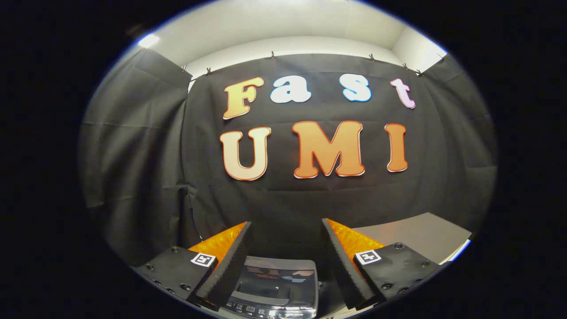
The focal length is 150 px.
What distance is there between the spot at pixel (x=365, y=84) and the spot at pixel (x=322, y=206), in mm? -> around 765 millimetres
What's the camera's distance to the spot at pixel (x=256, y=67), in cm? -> around 73.9 centimetres
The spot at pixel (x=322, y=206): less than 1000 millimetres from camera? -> yes
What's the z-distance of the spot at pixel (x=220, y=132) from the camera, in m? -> around 0.732 metres
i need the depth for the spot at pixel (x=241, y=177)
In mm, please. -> around 674 millimetres
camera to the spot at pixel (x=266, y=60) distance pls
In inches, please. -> around 28.8 inches
